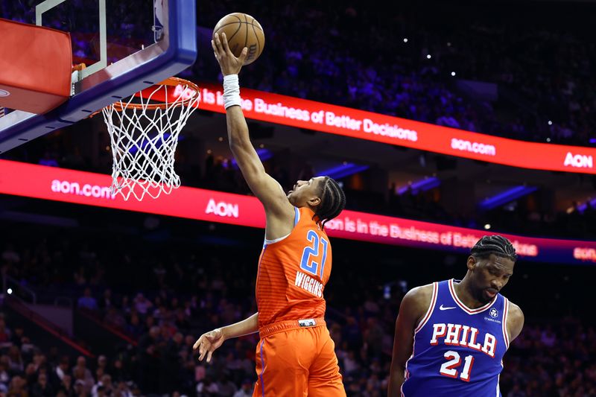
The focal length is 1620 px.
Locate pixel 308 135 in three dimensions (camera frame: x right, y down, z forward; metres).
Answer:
(0.27, -1.59, 41.05)

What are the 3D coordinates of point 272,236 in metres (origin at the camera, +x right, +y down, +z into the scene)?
(-0.13, 0.19, 7.91)

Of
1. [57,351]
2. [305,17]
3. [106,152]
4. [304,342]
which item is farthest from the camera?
[305,17]

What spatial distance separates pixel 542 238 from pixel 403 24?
32.5ft

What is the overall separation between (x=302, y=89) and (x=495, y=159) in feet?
22.1

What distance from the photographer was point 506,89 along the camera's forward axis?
47633mm

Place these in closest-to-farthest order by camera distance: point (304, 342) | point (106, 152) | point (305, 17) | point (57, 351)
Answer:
point (304, 342)
point (57, 351)
point (106, 152)
point (305, 17)

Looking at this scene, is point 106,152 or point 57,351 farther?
point 106,152

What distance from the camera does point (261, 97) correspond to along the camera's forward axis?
1272 inches

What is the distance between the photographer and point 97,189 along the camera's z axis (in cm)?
2835

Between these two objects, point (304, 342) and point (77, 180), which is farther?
point (77, 180)

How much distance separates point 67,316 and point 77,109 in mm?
18801

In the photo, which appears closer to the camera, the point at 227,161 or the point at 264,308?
the point at 264,308

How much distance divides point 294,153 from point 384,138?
736cm

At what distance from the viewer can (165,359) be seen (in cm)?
2310

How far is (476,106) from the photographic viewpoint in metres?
45.1

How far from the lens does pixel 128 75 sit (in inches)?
336

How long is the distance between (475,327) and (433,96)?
32.6 meters

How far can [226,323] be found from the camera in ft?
96.3

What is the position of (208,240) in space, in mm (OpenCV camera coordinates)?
(-2199, 1022, 39646)

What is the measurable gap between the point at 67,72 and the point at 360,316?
2626 centimetres

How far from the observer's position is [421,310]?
8192mm

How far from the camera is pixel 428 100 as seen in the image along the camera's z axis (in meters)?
39.7
